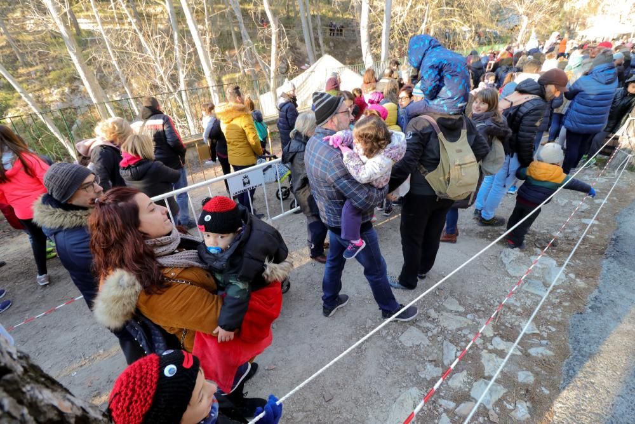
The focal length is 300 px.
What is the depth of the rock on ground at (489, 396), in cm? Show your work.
Endpoints: (473, 383), (498, 399)
Real span ~ 22.5 cm
Span in the image = sqrt((498 - 473)**2 + (399 - 383)**2) = 30 px
Distance from the camera = focal length * real span / span in the image = 300 * 22.5 / 30 = 225.0 cm
